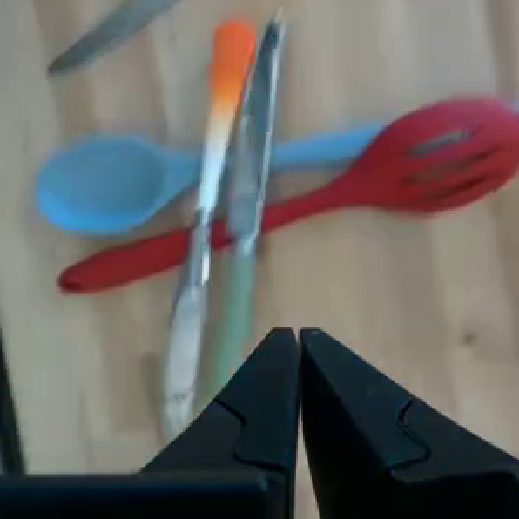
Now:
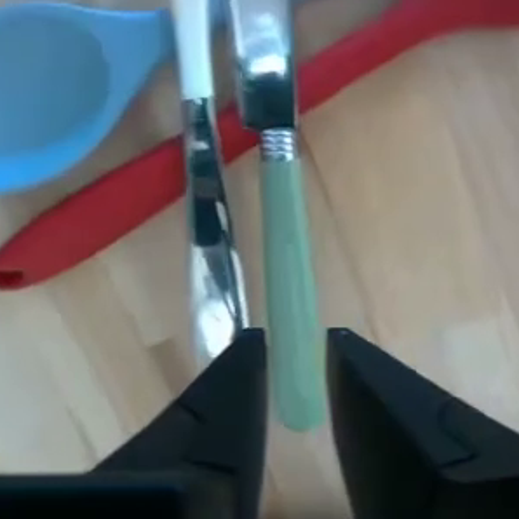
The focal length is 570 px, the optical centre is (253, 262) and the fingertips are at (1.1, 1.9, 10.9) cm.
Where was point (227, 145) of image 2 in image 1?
[215, 239]
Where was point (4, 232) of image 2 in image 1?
[77, 257]
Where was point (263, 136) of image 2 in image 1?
[237, 239]
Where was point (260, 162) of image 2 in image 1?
[231, 254]
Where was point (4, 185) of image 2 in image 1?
[86, 230]
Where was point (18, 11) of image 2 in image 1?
[121, 140]
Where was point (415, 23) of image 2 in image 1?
[343, 194]
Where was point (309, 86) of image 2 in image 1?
[271, 217]
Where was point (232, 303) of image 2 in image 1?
[196, 337]
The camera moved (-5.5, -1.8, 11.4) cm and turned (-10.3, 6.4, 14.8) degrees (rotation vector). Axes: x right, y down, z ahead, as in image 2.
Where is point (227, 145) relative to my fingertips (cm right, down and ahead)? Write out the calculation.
In image 1: (215, 239)
Lens distortion: small
Without the rotation = (215, 239) rotated by (10.3, -6.4, -14.8) degrees = (131, 154)
Disparity in x = 131 - 227 = -96 px
Pixels from centre = 131 - 253 = -122 px
Depth = (focal length * move right - pixels from centre * move ahead) / disparity = (570 * (-5.5) - (-122) * 11.4) / (-96) = (-3135 - (-1390.8)) / (-96) = -1744.2 / (-96) = 18.2 cm
Right of the camera = (x - centre x) * depth / focal length = (227 - 253) * 18.2 / 570 = -0.8 cm
Down from the camera = (y - centre y) * depth / focal length = (145 - 262) * 18.2 / 570 = -3.7 cm
From the fingertips = (right, down, depth) - fingertips = (-0.8, -3.7, 18.2) - (1.1, 1.9, 10.9) = (-1.9, -5.6, 7.3) cm
Would the fingertips close on that exact spot? no
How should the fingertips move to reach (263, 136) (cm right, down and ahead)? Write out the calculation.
In image 1: (237, 239)
Lens distortion: small
Without the rotation = (237, 239) rotated by (10.3, -6.4, -14.8) degrees = (153, 148)
Disparity in x = 153 - 263 = -110 px
Pixels from centre = 153 - 253 = -100 px
Depth = (focal length * move right - pixels from centre * move ahead) / disparity = (570 * (-5.5) - (-100) * 11.4) / (-110) = (-3135 - (-1140)) / (-110) = -1995 / (-110) = 18.1 cm
Right of the camera = (x - centre x) * depth / focal length = (263 - 253) * 18.1 / 570 = 0.3 cm
Down from the camera = (y - centre y) * depth / focal length = (136 - 262) * 18.1 / 570 = -4.0 cm
From the fingertips = (right, down, depth) - fingertips = (0.3, -4.0, 18.1) - (1.1, 1.9, 10.9) = (-0.8, -5.9, 7.2) cm
Would the fingertips close on that exact spot? no
